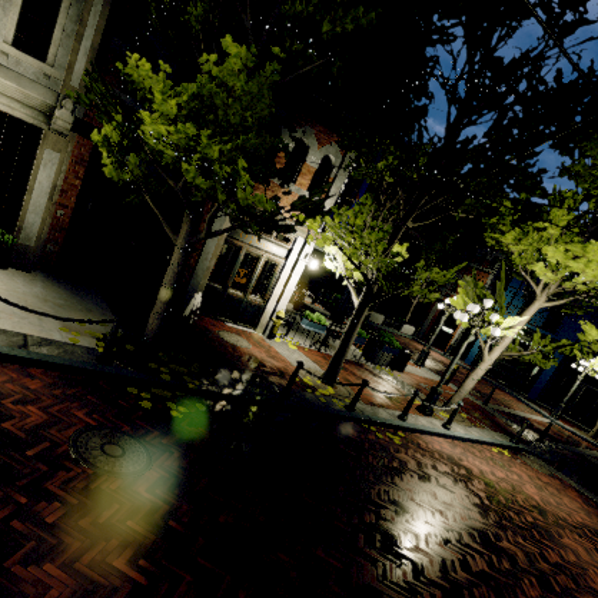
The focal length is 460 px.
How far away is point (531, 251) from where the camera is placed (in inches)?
547

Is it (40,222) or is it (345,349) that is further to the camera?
(345,349)

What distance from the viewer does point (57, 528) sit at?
3.72 m

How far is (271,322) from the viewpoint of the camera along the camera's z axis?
14184mm

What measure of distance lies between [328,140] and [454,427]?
353 inches

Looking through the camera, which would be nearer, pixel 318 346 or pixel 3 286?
pixel 3 286

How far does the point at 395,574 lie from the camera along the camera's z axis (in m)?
5.52

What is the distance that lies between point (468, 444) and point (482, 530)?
548cm

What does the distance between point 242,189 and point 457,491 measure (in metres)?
7.21

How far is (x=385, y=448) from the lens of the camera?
9.79 meters

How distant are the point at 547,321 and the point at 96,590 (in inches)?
1333

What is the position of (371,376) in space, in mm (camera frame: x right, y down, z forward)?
(2364, 2699, 15554)

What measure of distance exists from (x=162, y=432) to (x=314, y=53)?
5.63 m

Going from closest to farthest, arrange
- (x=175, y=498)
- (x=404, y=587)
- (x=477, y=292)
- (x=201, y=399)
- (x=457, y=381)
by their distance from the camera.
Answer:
(x=175, y=498) < (x=404, y=587) < (x=201, y=399) < (x=477, y=292) < (x=457, y=381)

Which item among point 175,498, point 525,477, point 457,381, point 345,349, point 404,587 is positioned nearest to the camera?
point 175,498

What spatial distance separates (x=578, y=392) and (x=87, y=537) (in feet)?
108

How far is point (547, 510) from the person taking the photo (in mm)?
10751

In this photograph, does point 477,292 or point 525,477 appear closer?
point 525,477

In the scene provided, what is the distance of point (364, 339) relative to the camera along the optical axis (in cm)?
1622

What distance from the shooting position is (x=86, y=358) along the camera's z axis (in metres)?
6.99

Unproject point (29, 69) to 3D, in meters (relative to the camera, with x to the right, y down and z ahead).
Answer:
(-5.26, -4.42, 8.90)

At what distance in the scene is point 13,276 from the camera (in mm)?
9079

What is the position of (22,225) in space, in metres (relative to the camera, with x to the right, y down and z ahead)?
(-5.94, -1.56, 9.41)
